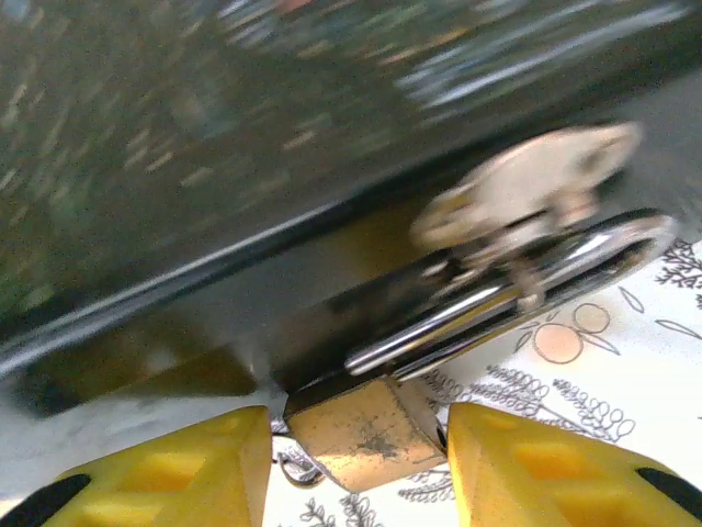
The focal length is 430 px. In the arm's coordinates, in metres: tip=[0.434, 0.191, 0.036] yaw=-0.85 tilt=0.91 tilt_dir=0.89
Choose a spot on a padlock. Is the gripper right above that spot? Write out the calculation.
Padlock: pixel (357, 435)
Going straight down, the gripper lands at: (359, 426)
Gap right in the picture ≈ 0.000 m
Gap up in the picture ≈ -0.003 m
Picture right, in the arm's axes = (cos(yaw), sin(yaw)) = (cos(-0.85), sin(-0.85)) = (0.660, -0.751)
Picture up, in the arm's axes = (-sin(yaw), cos(yaw)) = (0.751, 0.660)
Move = gap right * picture right + gap up * picture up = 0.000 * (0.660, -0.751) + (-0.003) * (0.751, 0.660) = (-0.002, -0.002) m
New position = tip + move = (0.434, 0.191) + (-0.002, -0.002) = (0.432, 0.189) m
Distance to move = sqrt((-0.002)^2 + (-0.002)^2) = 0.003 m
Lined up (within 0.02 m)? 0.003 < 0.02, so yes
